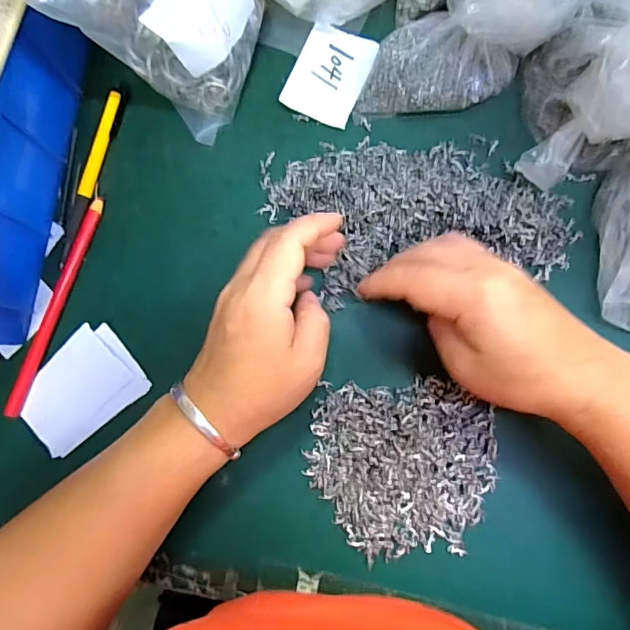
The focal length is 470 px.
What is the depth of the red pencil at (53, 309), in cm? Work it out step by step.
Edges: (100, 197), (9, 418)
Physical span parallel to the image plane: about 16.4 cm
Span in pixels = sqrt((100 - 9)^2 + (418 - 197)^2) = 239 px
Depth = focal length * physical span / span in pixels = 470 * 16.4 / 239 = 32.3 cm
